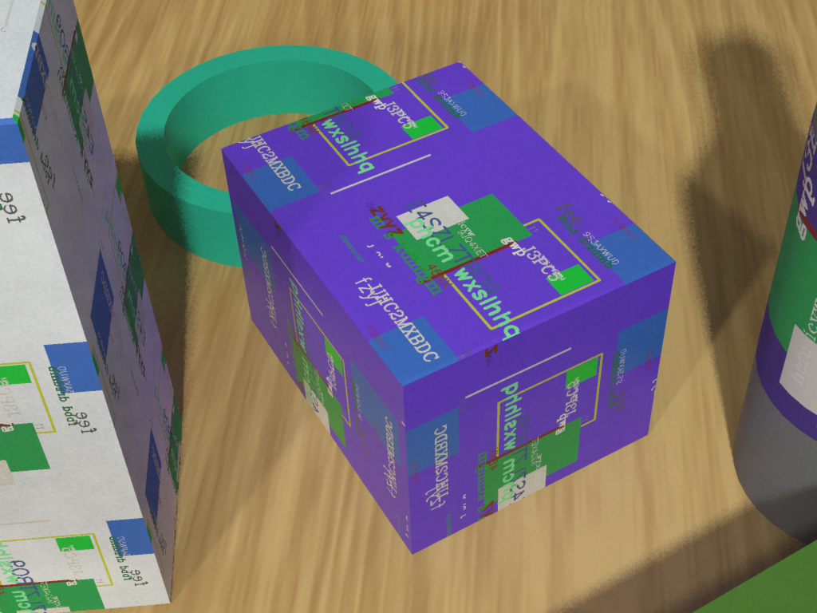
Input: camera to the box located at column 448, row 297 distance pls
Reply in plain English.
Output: Close to 30.3 cm.
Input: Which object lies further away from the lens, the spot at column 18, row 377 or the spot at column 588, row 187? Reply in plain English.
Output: I'd go with the spot at column 588, row 187.
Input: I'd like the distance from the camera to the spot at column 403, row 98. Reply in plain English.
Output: I'd estimate 36.1 cm.
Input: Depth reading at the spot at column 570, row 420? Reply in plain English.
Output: About 33.2 cm from the camera.
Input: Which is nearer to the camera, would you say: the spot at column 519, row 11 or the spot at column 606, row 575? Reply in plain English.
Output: It looks like the spot at column 606, row 575 is nearer.
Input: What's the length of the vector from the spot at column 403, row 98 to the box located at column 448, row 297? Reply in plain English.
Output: 8.2 cm or so.
